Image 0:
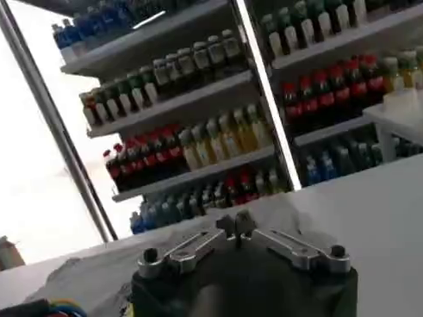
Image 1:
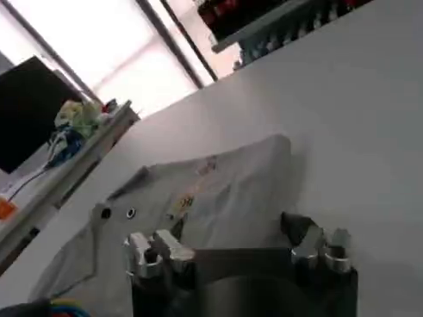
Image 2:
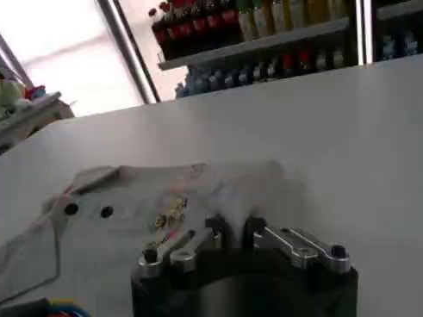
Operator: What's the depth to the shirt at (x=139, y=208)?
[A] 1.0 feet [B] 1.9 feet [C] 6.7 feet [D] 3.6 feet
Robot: A
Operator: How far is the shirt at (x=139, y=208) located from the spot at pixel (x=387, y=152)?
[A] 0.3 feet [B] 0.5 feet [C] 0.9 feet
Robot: C
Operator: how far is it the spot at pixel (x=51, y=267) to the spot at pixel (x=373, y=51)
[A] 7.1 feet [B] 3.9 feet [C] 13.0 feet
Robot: B
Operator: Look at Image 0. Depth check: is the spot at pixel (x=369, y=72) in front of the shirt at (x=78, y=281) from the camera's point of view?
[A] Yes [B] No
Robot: B
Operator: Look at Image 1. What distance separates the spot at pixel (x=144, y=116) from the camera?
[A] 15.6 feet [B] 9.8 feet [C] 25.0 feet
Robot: B
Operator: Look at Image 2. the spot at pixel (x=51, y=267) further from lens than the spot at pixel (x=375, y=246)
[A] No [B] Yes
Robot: B
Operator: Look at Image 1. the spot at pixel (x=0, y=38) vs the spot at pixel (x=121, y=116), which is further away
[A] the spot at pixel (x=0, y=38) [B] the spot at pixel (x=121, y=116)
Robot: A
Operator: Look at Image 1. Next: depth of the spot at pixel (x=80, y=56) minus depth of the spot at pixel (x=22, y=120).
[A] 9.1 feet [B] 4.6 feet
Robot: B
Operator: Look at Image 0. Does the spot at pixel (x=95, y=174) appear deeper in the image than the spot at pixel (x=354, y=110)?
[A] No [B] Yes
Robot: B
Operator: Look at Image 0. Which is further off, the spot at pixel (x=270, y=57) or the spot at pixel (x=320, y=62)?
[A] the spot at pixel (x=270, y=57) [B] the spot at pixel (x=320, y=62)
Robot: B
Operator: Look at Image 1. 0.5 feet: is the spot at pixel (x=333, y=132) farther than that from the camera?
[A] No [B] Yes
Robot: B
